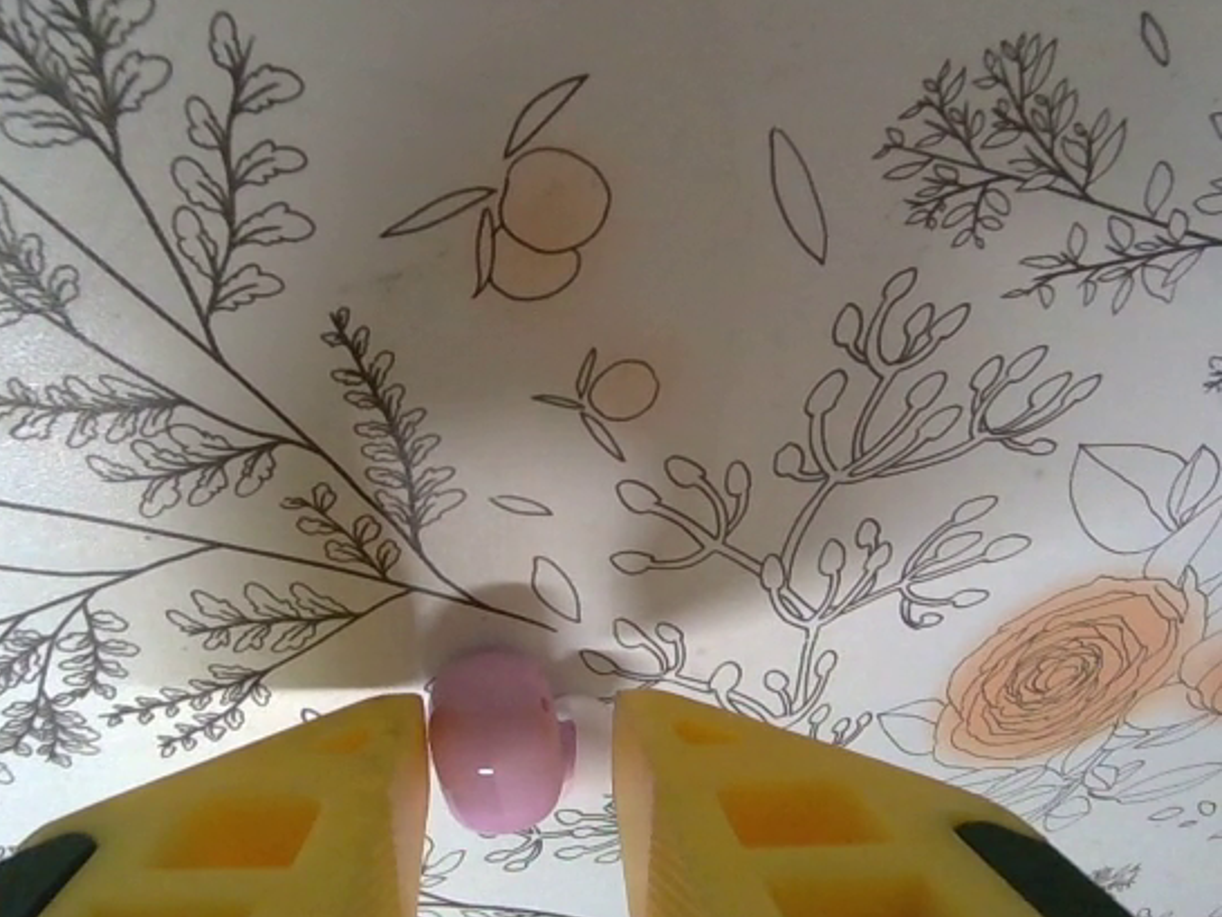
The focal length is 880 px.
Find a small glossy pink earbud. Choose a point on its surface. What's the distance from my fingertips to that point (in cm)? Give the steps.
Where the fingertips would meet: pixel (522, 731), depth: about 9.3 cm
Small glossy pink earbud: pixel (501, 747), depth: about 9.2 cm
Forward = object depth - fingertip depth = 9.2 - 9.3 = -0.1 cm
Right of the fingertips: about -0.2 cm
Down from the fingertips: about 0.1 cm
Straight-line distance = sqrt(forward^2 + right^2 + down^2) = sqrt((-0.1)^2 + (-0.2)^2 + 0.1^2) = 0.2 cm
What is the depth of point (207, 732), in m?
0.098
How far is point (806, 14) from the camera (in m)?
0.067
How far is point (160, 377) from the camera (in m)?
0.074
